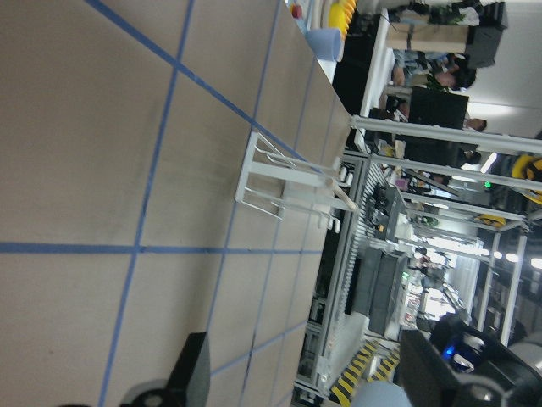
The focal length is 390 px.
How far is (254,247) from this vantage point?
66.6cm

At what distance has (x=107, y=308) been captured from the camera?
42.6 centimetres

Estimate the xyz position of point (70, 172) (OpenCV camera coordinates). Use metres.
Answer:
(-0.192, -0.031, 0.371)

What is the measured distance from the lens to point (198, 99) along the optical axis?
50.7 centimetres

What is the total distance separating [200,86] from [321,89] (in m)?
0.380

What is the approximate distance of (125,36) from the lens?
15.88 inches

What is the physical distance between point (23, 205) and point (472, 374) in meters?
0.486

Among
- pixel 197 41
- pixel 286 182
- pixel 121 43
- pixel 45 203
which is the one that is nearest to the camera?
pixel 45 203

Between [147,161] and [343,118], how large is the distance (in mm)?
600

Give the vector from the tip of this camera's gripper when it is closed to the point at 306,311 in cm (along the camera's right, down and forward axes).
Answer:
(6.4, 18.6, 73.9)

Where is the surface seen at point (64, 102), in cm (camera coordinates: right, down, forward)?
(-19.1, -9.4, 35.8)

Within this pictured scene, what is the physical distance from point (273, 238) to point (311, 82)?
1.037 feet

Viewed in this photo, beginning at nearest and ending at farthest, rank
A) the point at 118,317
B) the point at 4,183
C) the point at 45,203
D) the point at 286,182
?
the point at 4,183, the point at 45,203, the point at 118,317, the point at 286,182

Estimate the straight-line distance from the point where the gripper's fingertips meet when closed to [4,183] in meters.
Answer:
0.296

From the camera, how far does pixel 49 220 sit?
36.0cm

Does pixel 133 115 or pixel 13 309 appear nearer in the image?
pixel 13 309

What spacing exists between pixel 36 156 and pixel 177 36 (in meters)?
0.218

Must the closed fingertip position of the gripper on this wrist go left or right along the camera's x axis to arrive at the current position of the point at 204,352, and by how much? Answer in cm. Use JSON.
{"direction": "left", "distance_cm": 3.8}

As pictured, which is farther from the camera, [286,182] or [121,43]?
[286,182]

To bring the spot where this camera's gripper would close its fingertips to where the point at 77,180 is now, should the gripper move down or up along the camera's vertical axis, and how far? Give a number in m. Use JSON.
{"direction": "up", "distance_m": 0.081}

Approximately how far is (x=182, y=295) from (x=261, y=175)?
0.783 feet

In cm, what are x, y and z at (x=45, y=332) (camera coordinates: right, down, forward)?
(-21.5, 12.0, 37.0)

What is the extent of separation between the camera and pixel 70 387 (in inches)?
15.69

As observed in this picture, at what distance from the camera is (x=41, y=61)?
337mm

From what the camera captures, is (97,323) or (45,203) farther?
(97,323)

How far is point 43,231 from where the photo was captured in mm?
356

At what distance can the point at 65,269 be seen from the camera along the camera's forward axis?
37.9cm
